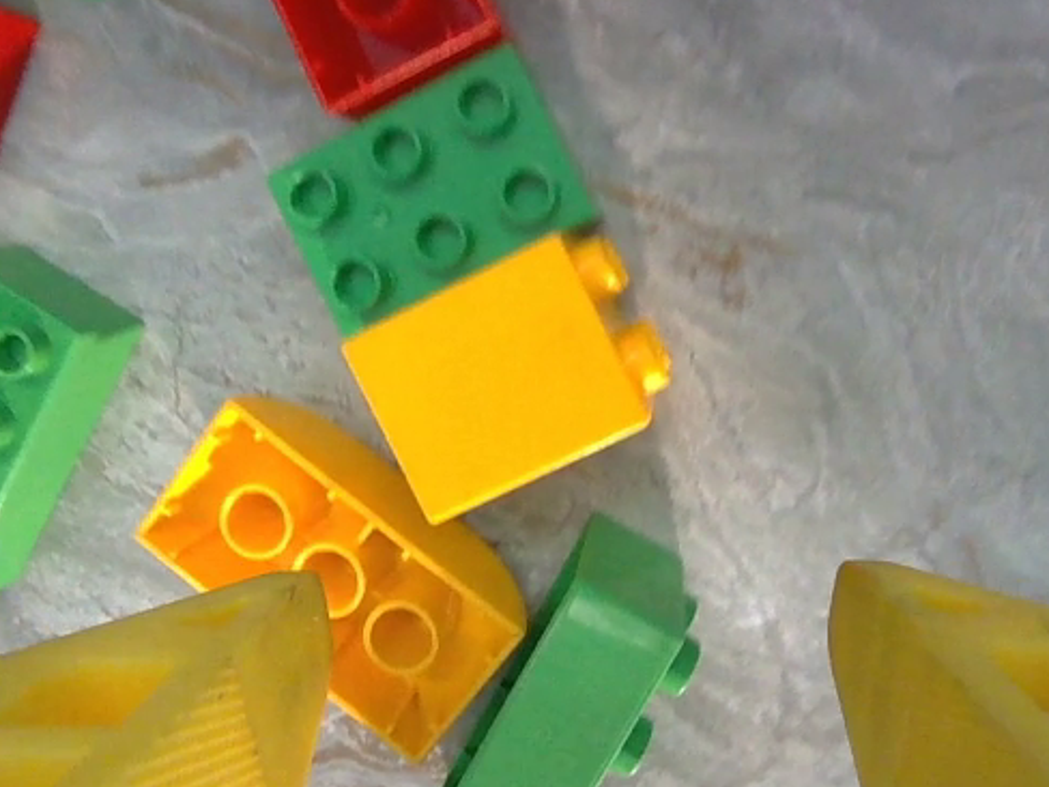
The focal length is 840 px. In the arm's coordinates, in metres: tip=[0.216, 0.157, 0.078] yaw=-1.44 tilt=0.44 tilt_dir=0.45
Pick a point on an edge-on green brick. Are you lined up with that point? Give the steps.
Edge-on green brick: at (581, 667)
Spot straight below the gripper: (629, 470)
Gap right in the image: about -0.006 m
Gap up in the image: about -0.025 m
Image right, in the arm's axes = (cos(yaw), sin(yaw)) = (cos(-1.44), sin(-1.44)) = (0.130, -0.991)
Image up, in the arm's axes = (-sin(yaw), cos(yaw)) = (0.991, 0.130)
Move = gap right * image right + gap up * image up = -0.006 * (0.130, -0.991) + (-0.025) * (0.991, 0.130) = (-0.026, 0.003) m
Target = tip + move = (0.216, 0.157) + (-0.026, 0.003) = (0.190, 0.160) m
Distance to move = sqrt((-0.026)^2 + 0.003^2) = 0.026 m
Lined up (within 0.02 m)? 0.026 >= 0.02, so no
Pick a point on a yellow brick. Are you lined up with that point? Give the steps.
Yellow brick: at (495, 377)
Spot straight below the gripper: (629, 470)
Gap right in the image: about -0.017 m
Gap up in the image: about 0.021 m
Image right, in the arm's axes = (cos(yaw), sin(yaw)) = (cos(-1.44), sin(-1.44)) = (0.130, -0.991)
Image up, in the arm's axes = (-sin(yaw), cos(yaw)) = (0.991, 0.130)
Move = gap right * image right + gap up * image up = -0.017 * (0.130, -0.991) + 0.021 * (0.991, 0.130) = (0.019, 0.020) m
Target = tip + move = (0.216, 0.157) + (0.019, 0.020) = (0.235, 0.177) m
Distance to move = sqrt(0.019^2 + 0.020^2) = 0.028 m
Lined up (within 0.02 m)? 0.028 >= 0.02, so no
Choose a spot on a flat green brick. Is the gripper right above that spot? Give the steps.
Flat green brick: at (430, 201)
Spot straight below the gripper: (629, 470)
Gap right in the image: about -0.030 m
Gap up in the image: about 0.049 m
Image right, in the arm's axes = (cos(yaw), sin(yaw)) = (cos(-1.44), sin(-1.44)) = (0.130, -0.991)
Image up, in the arm's axes = (-sin(yaw), cos(yaw)) = (0.991, 0.130)
Move = gap right * image right + gap up * image up = -0.030 * (0.130, -0.991) + 0.049 * (0.991, 0.130) = (0.045, 0.036) m
Target = tip + move = (0.216, 0.157) + (0.045, 0.036) = (0.261, 0.193) m
Distance to move = sqrt(0.045^2 + 0.036^2) = 0.058 m
Lined up (within 0.02 m)? 0.058 >= 0.02, so no
